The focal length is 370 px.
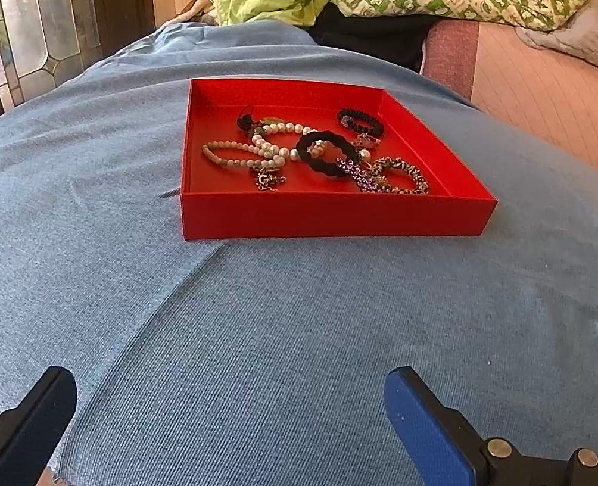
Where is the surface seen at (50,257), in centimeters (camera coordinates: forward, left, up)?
(19.8, 16.0, -0.8)

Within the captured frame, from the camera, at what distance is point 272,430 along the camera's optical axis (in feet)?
0.473

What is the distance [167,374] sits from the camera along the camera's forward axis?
0.157 m

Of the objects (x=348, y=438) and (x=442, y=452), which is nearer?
(x=442, y=452)

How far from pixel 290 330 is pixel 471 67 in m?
0.647

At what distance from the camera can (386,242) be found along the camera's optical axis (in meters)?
0.252

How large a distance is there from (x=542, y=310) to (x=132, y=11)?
1.248 metres

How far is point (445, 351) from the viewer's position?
0.608 ft

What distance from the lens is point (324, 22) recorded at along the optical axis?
670mm

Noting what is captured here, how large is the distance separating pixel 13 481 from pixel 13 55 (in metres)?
1.002

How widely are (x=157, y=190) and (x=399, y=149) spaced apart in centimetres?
24.9

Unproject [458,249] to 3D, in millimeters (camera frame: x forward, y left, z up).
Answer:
(258, -121, -4)

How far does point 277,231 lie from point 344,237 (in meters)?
0.047

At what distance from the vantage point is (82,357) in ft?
0.507

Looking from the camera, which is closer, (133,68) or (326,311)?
(326,311)

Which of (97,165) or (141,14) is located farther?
(141,14)

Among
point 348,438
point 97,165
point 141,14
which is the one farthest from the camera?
point 141,14

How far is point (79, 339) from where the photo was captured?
0.531ft

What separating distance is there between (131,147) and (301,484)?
30.7 centimetres

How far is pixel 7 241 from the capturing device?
20.4 cm

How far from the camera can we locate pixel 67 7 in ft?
2.300

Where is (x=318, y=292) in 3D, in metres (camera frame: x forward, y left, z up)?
(0.207, -0.012, -0.028)

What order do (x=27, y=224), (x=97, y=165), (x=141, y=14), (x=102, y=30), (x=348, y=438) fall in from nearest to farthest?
(x=348, y=438) < (x=27, y=224) < (x=97, y=165) < (x=102, y=30) < (x=141, y=14)
